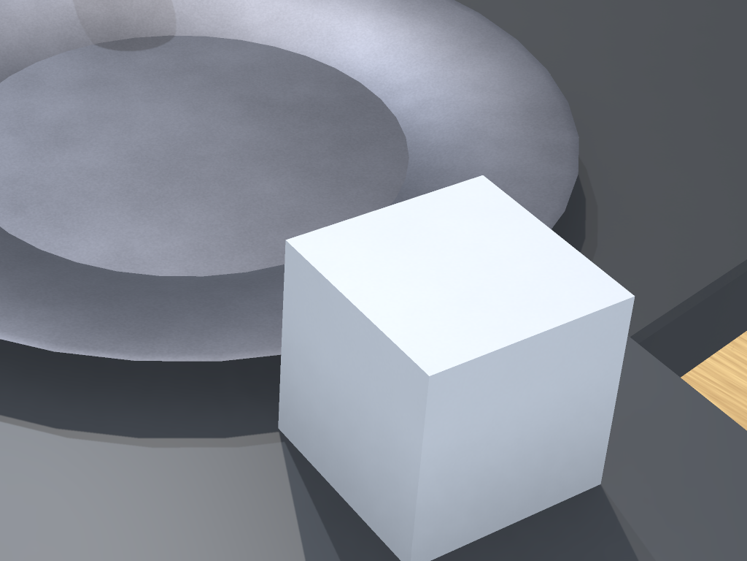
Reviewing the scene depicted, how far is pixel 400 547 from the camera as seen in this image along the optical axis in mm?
410

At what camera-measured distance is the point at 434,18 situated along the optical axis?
59.7 cm

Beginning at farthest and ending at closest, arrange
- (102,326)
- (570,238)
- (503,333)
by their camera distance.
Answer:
1. (570,238)
2. (102,326)
3. (503,333)

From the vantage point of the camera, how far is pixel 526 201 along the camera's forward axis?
512mm

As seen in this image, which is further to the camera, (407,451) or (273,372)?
(273,372)

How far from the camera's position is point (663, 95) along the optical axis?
59.2 cm

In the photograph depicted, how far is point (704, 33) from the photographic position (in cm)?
62.9

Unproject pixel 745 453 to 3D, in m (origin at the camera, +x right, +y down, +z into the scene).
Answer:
(0.092, 0.043, 0.449)

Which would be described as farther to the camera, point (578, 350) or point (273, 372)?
point (273, 372)

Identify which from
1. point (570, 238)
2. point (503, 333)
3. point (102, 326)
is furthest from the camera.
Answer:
point (570, 238)

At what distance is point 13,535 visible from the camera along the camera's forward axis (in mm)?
411

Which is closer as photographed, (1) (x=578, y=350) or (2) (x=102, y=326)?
(1) (x=578, y=350)

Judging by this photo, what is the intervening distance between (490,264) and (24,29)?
0.24 meters

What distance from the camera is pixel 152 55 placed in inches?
23.02

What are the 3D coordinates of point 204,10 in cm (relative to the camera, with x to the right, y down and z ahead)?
(-5.6, -9.0, 60.4)

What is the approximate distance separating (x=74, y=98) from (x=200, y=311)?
125 mm

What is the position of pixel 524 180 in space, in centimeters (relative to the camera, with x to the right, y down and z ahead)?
(4.4, -2.9, 52.1)

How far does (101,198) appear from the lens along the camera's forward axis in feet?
1.69

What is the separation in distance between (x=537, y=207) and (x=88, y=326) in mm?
133

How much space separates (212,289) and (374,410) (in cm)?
9.1

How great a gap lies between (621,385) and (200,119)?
0.16 m

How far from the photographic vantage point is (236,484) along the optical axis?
429 mm

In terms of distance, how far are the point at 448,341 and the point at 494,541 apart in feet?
0.19
